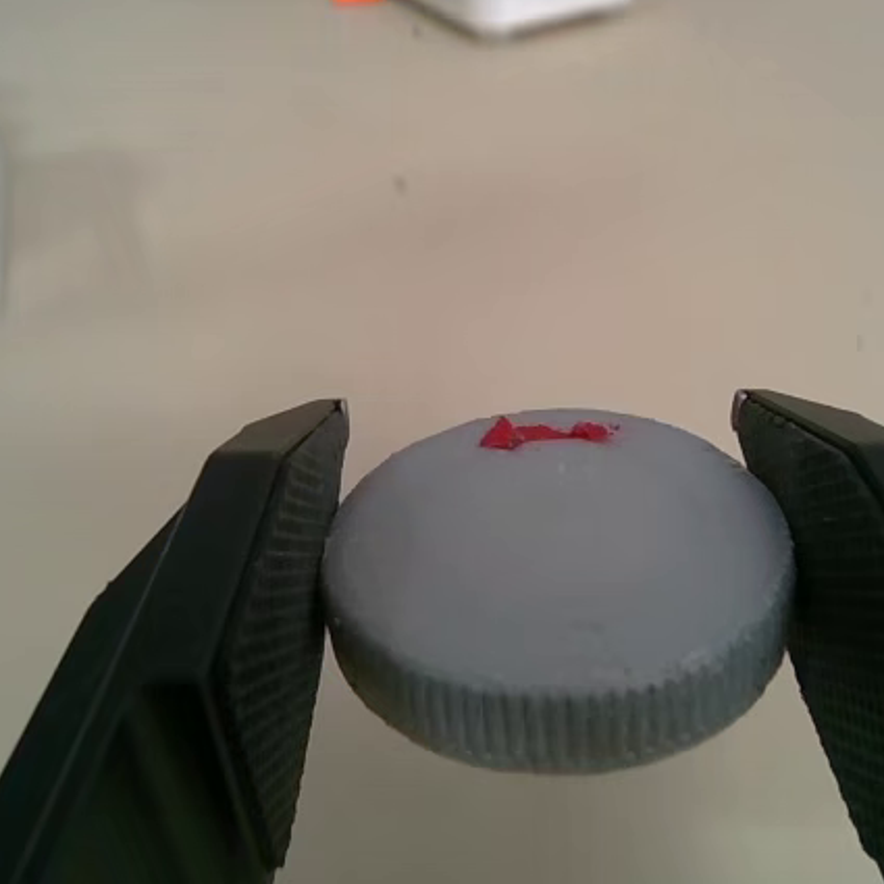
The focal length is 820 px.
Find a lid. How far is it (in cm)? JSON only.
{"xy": [558, 581], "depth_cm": 7.4}
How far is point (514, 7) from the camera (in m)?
0.344
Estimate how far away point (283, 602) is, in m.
0.070
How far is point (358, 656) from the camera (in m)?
0.072
